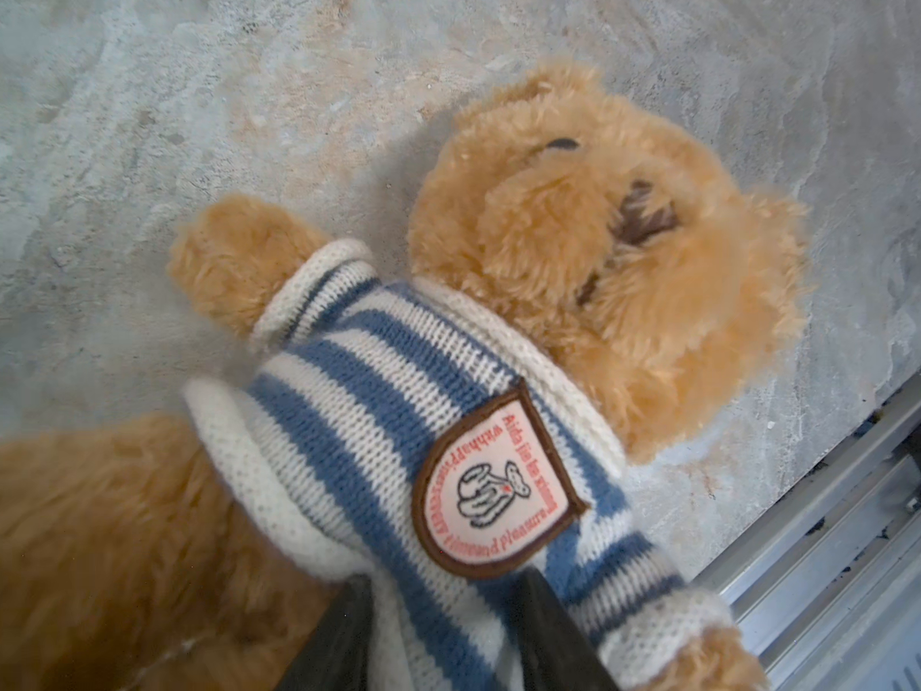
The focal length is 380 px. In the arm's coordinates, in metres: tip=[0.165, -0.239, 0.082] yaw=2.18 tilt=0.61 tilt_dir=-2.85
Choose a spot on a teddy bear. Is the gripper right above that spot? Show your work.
Teddy bear: pixel (597, 239)
Where the gripper would land: (440, 591)
Error right in the picture ~ 0.032 m
Error up in the picture ~ 0.078 m
Picture right, in the arm's axes = (cos(yaw), sin(yaw)) = (cos(2.18), sin(2.18)) = (-0.572, 0.820)
Picture up, in the arm's axes = (-sin(yaw), cos(yaw)) = (-0.820, -0.572)
Move = error right * picture right + error up * picture up = 0.032 * (-0.572, 0.820) + 0.078 * (-0.820, -0.572) = (-0.082, -0.018) m
Target = tip + move = (0.165, -0.239) + (-0.082, -0.018) = (0.083, -0.257) m
Distance to move = sqrt((-0.082)**2 + (-0.018)**2) = 0.084 m
Lined up (within 0.02 m)? 0.084 >= 0.02, so no
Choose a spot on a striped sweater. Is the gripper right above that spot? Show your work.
Striped sweater: pixel (364, 418)
Where the gripper would land: (440, 591)
Error right in the picture ~ -0.020 m
Error up in the picture ~ 0.040 m
Picture right, in the arm's axes = (cos(yaw), sin(yaw)) = (cos(2.18), sin(2.18)) = (-0.572, 0.820)
Picture up, in the arm's axes = (-sin(yaw), cos(yaw)) = (-0.820, -0.572)
Move = error right * picture right + error up * picture up = -0.020 * (-0.572, 0.820) + 0.040 * (-0.820, -0.572) = (-0.021, -0.039) m
Target = tip + move = (0.165, -0.239) + (-0.021, -0.039) = (0.144, -0.278) m
Distance to move = sqrt((-0.021)**2 + (-0.039)**2) = 0.044 m
Lined up (within 0.02 m)? 0.044 >= 0.02, so no
